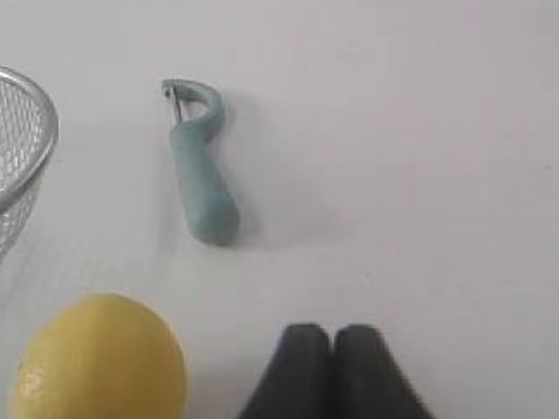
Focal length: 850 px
Estimate how far the teal-handled peeler at pixel 198,163 lies from the yellow lemon at pixel 98,387 in the physical scene. Answer in a sentence.

A string stretched from the yellow lemon at pixel 98,387 to the teal-handled peeler at pixel 198,163 would measure 18.0 cm.

From the camera, how far is the surface at 368,18? Answer in a sentence.

Seen from the camera, the surface at 368,18 lies at a depth of 59.1 cm.

Give an estimate of the distance between the surface at 109,134 and the surface at 169,98. Answer in a sentence.

A string stretched from the surface at 109,134 to the surface at 169,98 would measure 4.7 cm.

